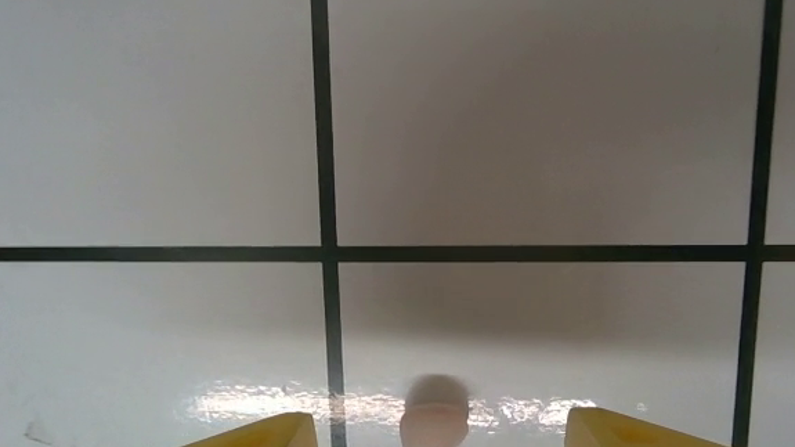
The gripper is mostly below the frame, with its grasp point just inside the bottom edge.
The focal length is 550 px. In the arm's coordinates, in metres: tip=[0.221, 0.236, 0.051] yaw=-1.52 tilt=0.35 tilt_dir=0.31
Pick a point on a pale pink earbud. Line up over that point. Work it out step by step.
Pale pink earbud: pixel (433, 428)
Going straight down, the gripper lands at: (454, 355)
Gap right in the image ~ -0.005 m
Gap up in the image ~ -0.016 m
Image right, in the arm's axes = (cos(yaw), sin(yaw)) = (cos(-1.52), sin(-1.52)) = (0.051, -0.999)
Image up, in the arm's axes = (-sin(yaw), cos(yaw)) = (0.999, 0.051)
Move = gap right * image right + gap up * image up = -0.005 * (0.051, -0.999) + (-0.016) * (0.999, 0.051) = (-0.016, 0.004) m
New position = tip + move = (0.221, 0.236) + (-0.016, 0.004) = (0.205, 0.240) m
Length of the move = sqrt((-0.016)**2 + 0.004**2) = 0.016 m
Lined up before the move (within 0.02 m)? 0.016 < 0.02, so yes
